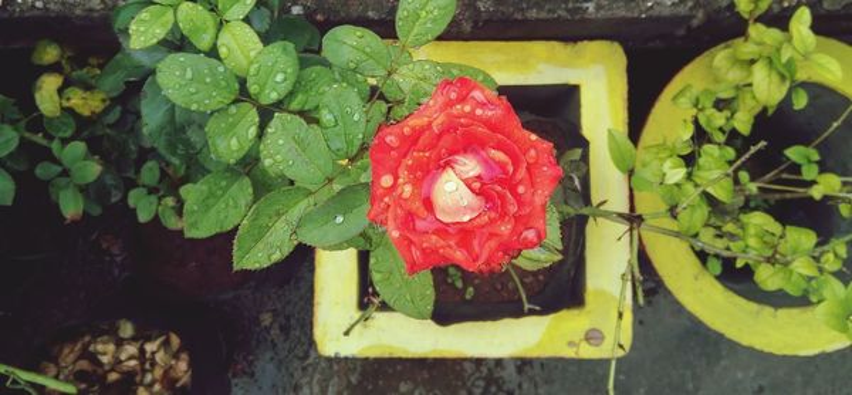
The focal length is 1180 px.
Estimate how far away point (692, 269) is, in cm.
92.6
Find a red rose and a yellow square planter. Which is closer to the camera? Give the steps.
Red rose: at (462, 181), depth ≈ 54.3 cm
Yellow square planter: at (598, 246), depth ≈ 88.3 cm
Compare the depths: 54.3 < 88.3
Closer to the camera: red rose
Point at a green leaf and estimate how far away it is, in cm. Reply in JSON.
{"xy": [401, 283], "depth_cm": 68.8}
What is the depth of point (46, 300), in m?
1.02
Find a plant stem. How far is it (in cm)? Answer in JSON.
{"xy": [720, 176], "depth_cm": 76.6}
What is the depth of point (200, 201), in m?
0.68
